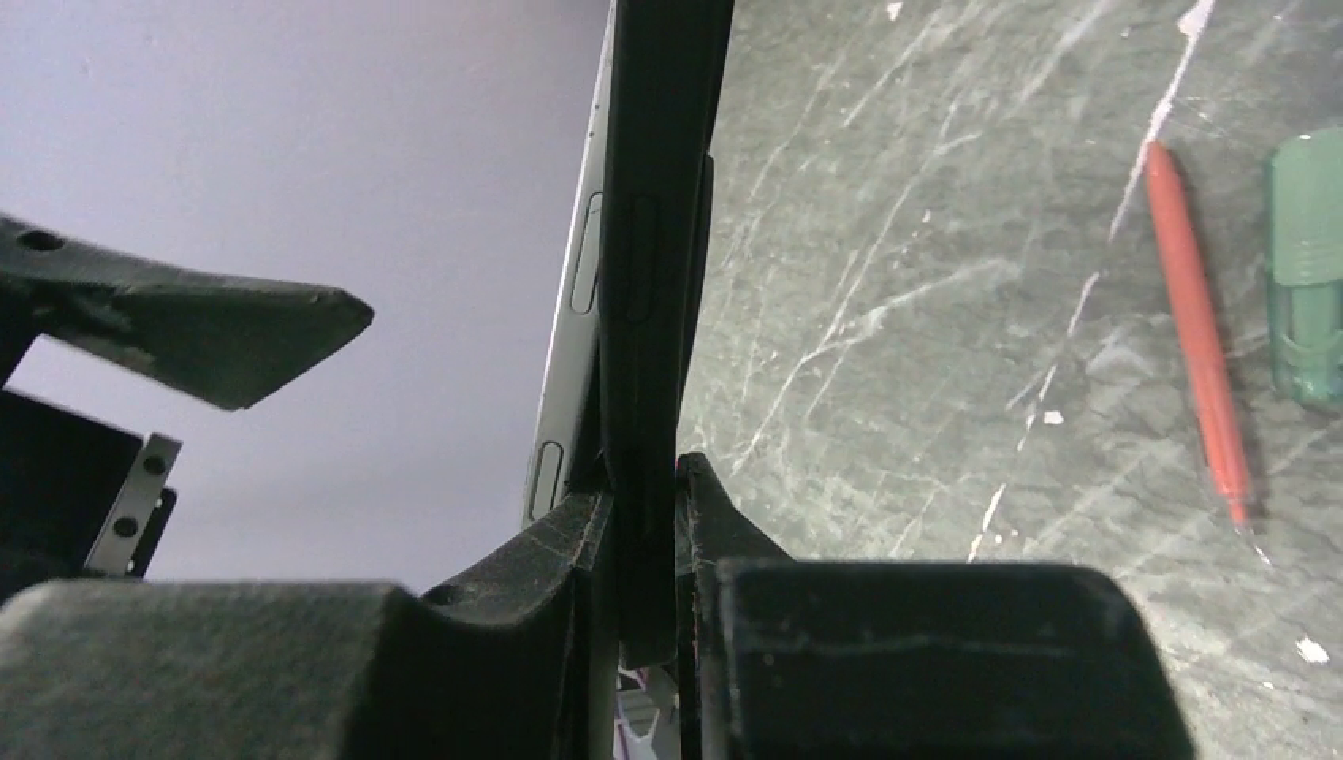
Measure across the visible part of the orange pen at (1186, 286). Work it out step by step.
Real size ≈ 14.4 cm
Edges: (1154, 144), (1242, 529)
Size in the image = √((1242 − 1154)² + (529 − 144)²) = 395 px
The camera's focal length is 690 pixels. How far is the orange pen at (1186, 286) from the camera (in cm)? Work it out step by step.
Distance from the camera = focal length × real size ÷ size in the image = 690 × 14.4 ÷ 395 = 25.2 cm
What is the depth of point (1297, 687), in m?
0.214
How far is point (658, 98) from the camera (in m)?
0.083
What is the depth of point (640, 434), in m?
0.107
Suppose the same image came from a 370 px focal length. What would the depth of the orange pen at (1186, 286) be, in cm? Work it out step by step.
Distance from the camera = focal length × real size ÷ size in the image = 370 × 14.4 ÷ 395 = 13.5 cm
